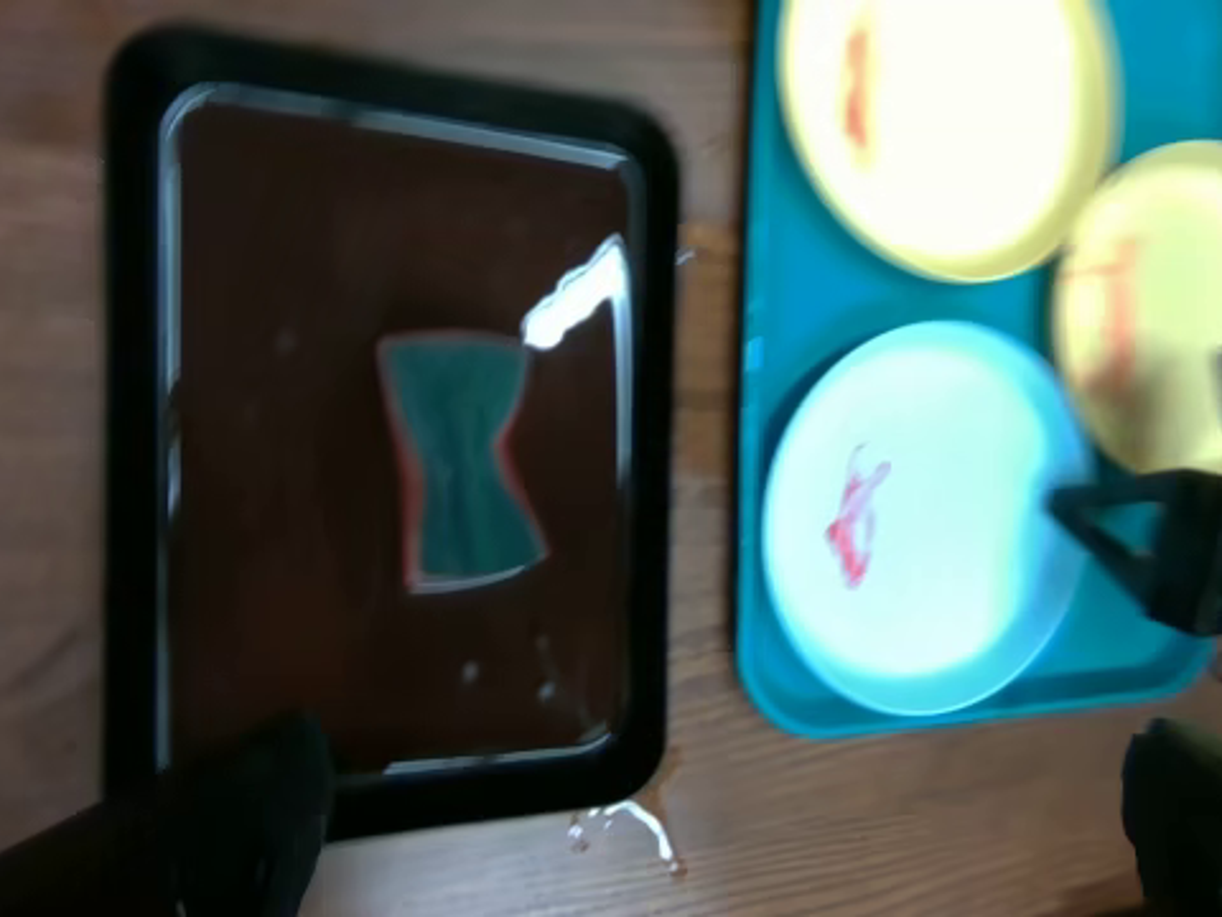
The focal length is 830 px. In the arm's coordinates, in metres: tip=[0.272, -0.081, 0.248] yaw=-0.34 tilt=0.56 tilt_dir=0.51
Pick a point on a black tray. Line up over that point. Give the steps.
Black tray: at (176, 59)
Spot straight below the gripper: (485, 517)
Error right in the picture ≈ -0.102 m
Error up in the picture ≈ 0.159 m
Picture right, in the arm's axes = (cos(yaw), sin(yaw)) = (cos(-0.34), sin(-0.34)) = (0.943, -0.333)
Picture up, in the arm's axes = (-sin(yaw), cos(yaw)) = (0.333, 0.943)
Move = error right · picture right + error up · picture up = -0.102 · (0.943, -0.333) + 0.159 · (0.333, 0.943) = (-0.043, 0.184) m
Goal = tip + move = (0.272, -0.081) + (-0.043, 0.184) = (0.229, 0.103) m
Distance to move = √((-0.043)² + 0.184²) = 0.189 m
Lined up to begin with (within 0.02 m)? 0.189 ≥ 0.02, so no
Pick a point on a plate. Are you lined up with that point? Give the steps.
Plate: at (922, 561)
Spot straight below the gripper: (485, 517)
Error right in the picture ≈ 0.208 m
Error up in the picture ≈ -0.029 m
Picture right, in the arm's axes = (cos(yaw), sin(yaw)) = (cos(-0.34), sin(-0.34)) = (0.943, -0.333)
Picture up, in the arm's axes = (-sin(yaw), cos(yaw)) = (0.333, 0.943)
Move = error right · picture right + error up · picture up = 0.208 · (0.943, -0.333) + (-0.029) · (0.333, 0.943) = (0.186, -0.097) m
Goal = tip + move = (0.272, -0.081) + (0.186, -0.097) = (0.458, -0.178) m
Distance to move = √(0.186² + (-0.097)²) = 0.210 m
Lined up (within 0.02 m)? 0.210 ≥ 0.02, so no
